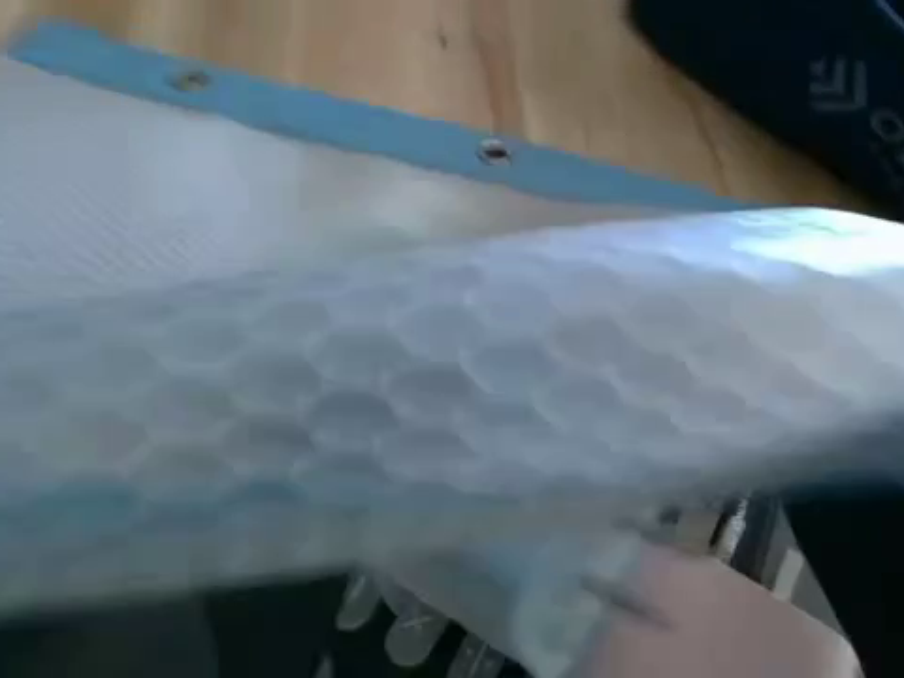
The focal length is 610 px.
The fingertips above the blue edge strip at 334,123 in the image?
No.
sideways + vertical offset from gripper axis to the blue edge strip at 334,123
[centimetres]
To center the blue edge strip at 334,123 on the tool axis, the gripper moves 7.6 cm to the left and 5.2 cm up.
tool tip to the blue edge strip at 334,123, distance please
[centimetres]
The fingertips are 15.9 cm from the blue edge strip at 334,123.
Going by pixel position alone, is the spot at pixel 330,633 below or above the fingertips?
In the picture, the spot at pixel 330,633 is below the fingertips.
